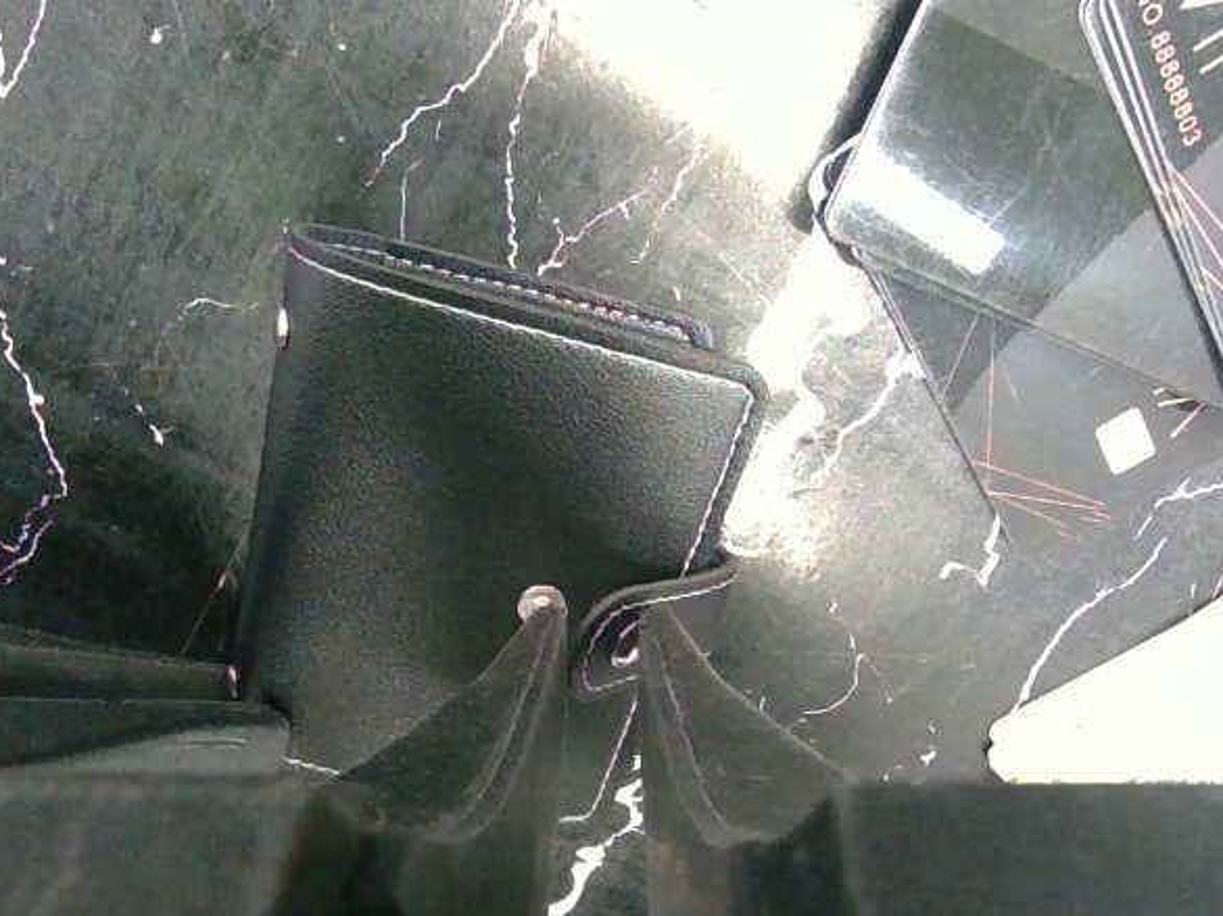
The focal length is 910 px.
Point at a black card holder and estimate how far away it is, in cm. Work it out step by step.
Location: (514, 418)
Edge pixels: (259, 488), (722, 553)
Span in the image = √((722 − 259)² + (553 − 488)²) = 468 px
Physical span ≈ 8.1 cm
Distance from the camera = focal length × physical span / span in the image = 910 × 8.1 / 468 = 15.8 cm
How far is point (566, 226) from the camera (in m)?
0.154
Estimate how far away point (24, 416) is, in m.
0.162
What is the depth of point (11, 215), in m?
0.149
